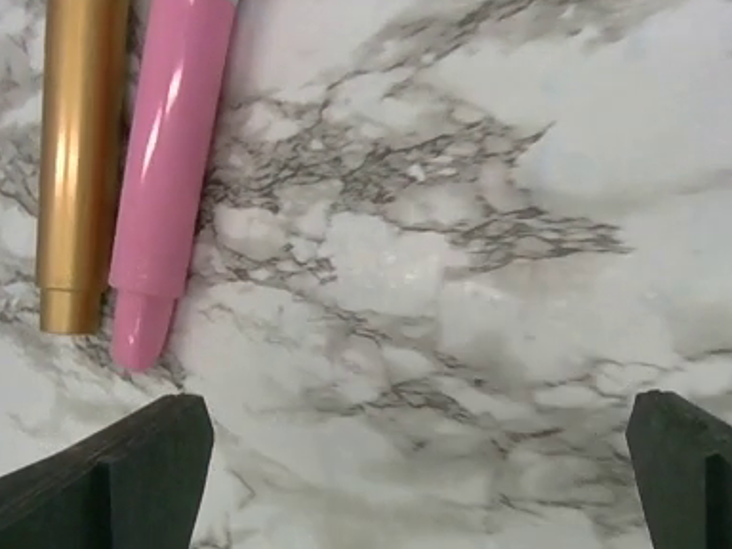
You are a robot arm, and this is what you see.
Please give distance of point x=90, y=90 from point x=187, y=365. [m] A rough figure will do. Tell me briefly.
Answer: Close to 0.13 m.
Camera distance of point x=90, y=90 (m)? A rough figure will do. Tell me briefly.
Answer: The camera is 0.35 m from point x=90, y=90.
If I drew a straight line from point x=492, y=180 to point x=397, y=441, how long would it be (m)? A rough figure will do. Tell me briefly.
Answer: Best guess: 0.11 m.
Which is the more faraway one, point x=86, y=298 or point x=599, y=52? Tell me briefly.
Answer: Point x=86, y=298, by depth.
